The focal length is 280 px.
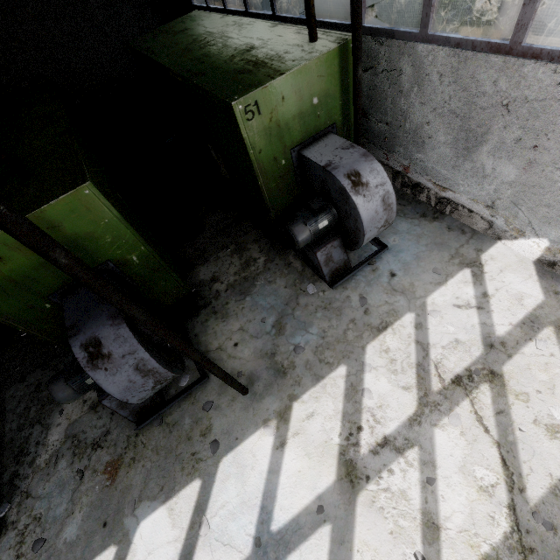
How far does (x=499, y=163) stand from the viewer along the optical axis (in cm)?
415

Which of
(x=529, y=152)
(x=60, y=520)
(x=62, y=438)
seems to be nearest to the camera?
(x=529, y=152)

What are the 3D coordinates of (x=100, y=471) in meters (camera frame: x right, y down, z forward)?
(-2.75, 2.92, 4.28)

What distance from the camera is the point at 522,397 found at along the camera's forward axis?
3.60 meters

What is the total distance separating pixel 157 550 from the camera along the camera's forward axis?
11.7 ft

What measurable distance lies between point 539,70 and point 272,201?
365cm

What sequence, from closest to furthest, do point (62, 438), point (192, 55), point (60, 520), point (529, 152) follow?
point (529, 152), point (60, 520), point (62, 438), point (192, 55)

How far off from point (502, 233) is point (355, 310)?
9.20 ft

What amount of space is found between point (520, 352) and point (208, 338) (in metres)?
4.82

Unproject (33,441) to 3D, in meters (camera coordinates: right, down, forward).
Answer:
(-4.23, 2.77, 4.80)

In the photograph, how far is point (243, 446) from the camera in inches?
158

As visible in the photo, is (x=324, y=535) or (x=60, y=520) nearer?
(x=324, y=535)

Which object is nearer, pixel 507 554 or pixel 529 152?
pixel 507 554

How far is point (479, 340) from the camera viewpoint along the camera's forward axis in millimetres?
4090

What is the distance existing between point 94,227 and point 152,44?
5347 mm

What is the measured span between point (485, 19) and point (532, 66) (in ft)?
32.0

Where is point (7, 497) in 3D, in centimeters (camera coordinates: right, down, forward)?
(-426, 340, 438)

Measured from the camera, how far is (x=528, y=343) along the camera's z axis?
3.93 metres

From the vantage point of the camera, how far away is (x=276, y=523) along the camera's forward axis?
3.46 meters

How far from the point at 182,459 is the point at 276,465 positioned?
1.43 metres

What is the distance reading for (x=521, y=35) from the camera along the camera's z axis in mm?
3191

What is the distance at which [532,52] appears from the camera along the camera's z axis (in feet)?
10.5
